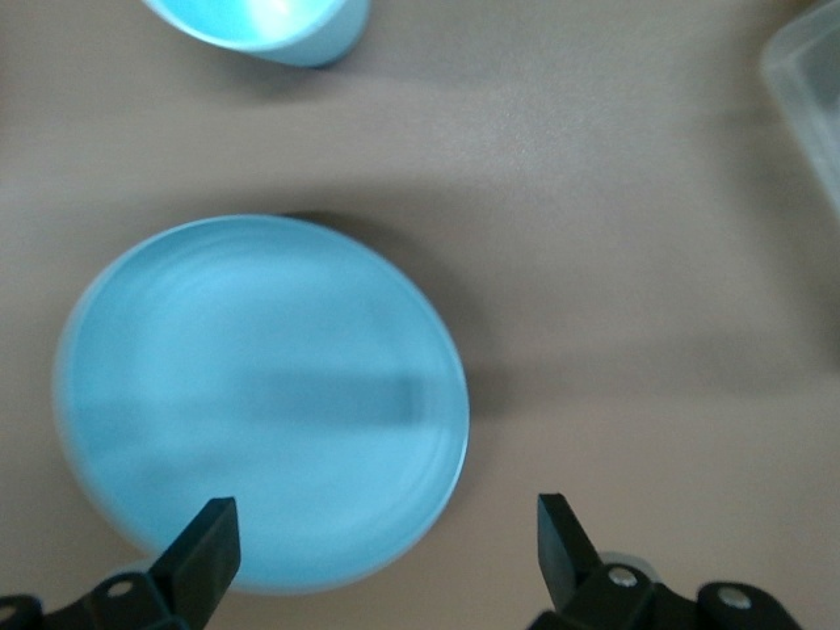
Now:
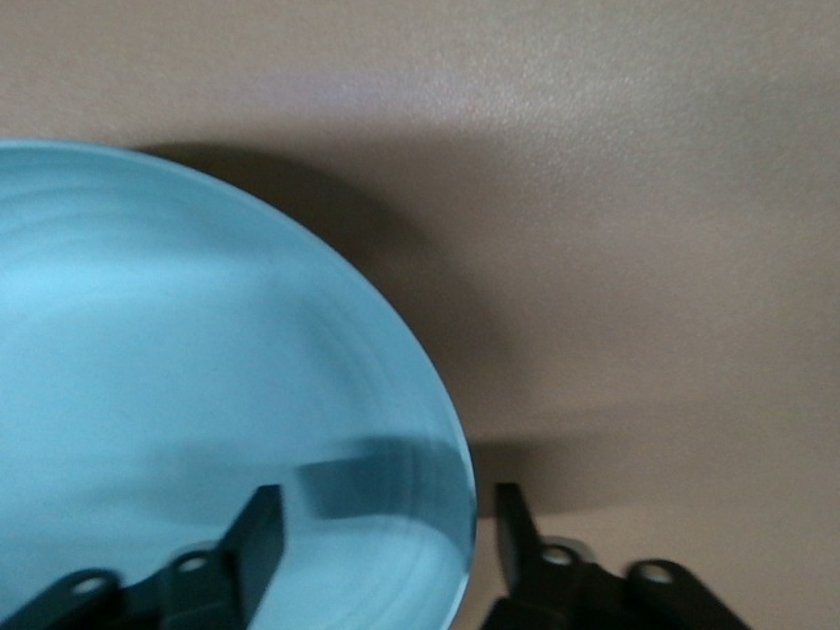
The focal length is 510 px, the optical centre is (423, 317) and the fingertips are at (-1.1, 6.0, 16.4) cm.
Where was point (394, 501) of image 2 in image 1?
[421, 409]
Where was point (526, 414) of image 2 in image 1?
[500, 353]
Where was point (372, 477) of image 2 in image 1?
[409, 391]
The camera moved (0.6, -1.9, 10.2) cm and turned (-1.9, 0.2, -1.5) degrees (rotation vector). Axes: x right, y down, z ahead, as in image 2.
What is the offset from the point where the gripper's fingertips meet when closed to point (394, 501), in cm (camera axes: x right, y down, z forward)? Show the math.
In image 1: (421, 409)
Lens distortion: small
Without the rotation = (421, 409) rotated by (1.9, -0.2, 1.5) degrees = (417, 392)
Shift in y = 392 - 501 = -109 px
Pixels from centre = 392 - 317 = 75 px
Depth = (focal length · move down - pixels from centre · move ahead) / shift = (510 · (-1.9) - 75 · 10.2) / (-109) = (-969 - 765) / (-109) = -1734 / (-109) = 15.9 cm
Right of the camera = (x - centre x) · depth / focal length = (394 - 423) · 15.9 / 510 = -0.9 cm
Down from the camera = (y - centre y) · depth / focal length = (501 - 317) · 15.9 / 510 = 5.7 cm
From the fingertips = (right, down, depth) - fingertips = (-0.9, 5.7, 15.9) - (-1.1, 6.0, 16.4) = (0.2, -0.3, -0.5) cm
Between the fingers? yes
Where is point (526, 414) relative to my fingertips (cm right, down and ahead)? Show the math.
In image 1: (500, 353)
Lens distortion: small
Without the rotation = (500, 353) rotated by (1.9, -0.2, 1.5) degrees = (497, 338)
Shift in y = 338 - 414 = -76 px
Pixels from centre = 338 - 317 = 21 px
Depth = (focal length · move down - pixels from centre · move ahead) / shift = (510 · (-1.9) - 21 · 10.2) / (-76) = (-969 - 214.2) / (-76) = -1183.2 / (-76) = 15.6 cm
Right of the camera = (x - centre x) · depth / focal length = (526 - 423) · 15.6 / 510 = 3.2 cm
Down from the camera = (y - centre y) · depth / focal length = (414 - 317) · 15.6 / 510 = 3.0 cm
From the fingertips = (right, down, depth) - fingertips = (3.2, 3.0, 15.6) - (-1.1, 6.0, 16.4) = (4.3, -3.0, -0.8) cm
Between the fingers? no
